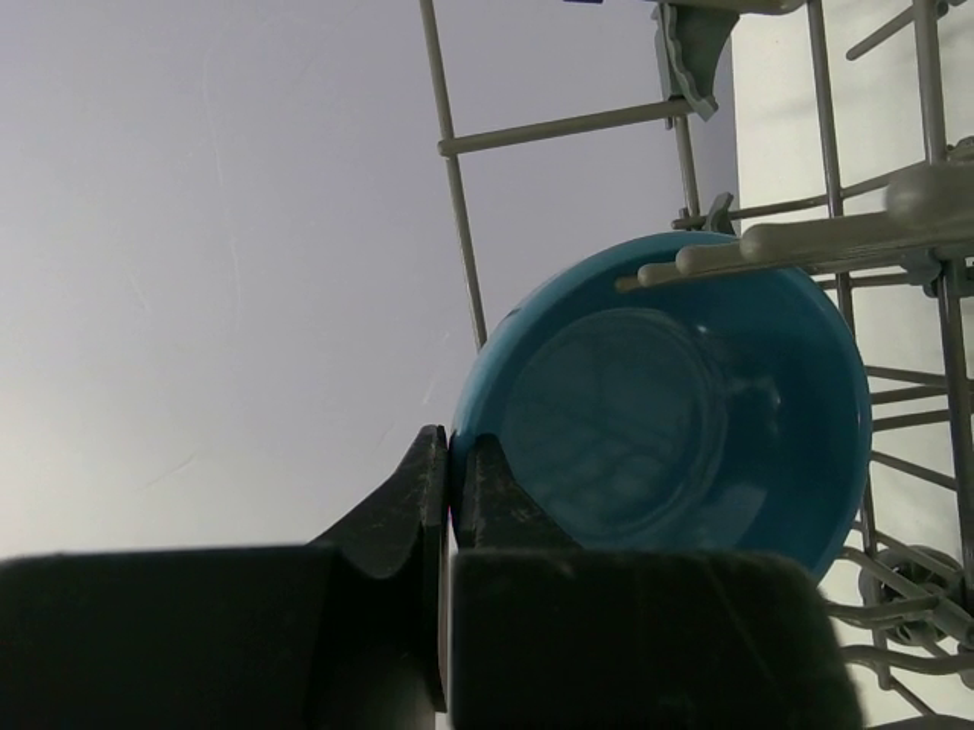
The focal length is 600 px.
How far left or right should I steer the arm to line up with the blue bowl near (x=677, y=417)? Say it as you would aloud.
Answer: right two inches
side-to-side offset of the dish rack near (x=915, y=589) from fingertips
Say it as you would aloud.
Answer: right six inches
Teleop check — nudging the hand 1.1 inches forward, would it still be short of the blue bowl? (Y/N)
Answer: N
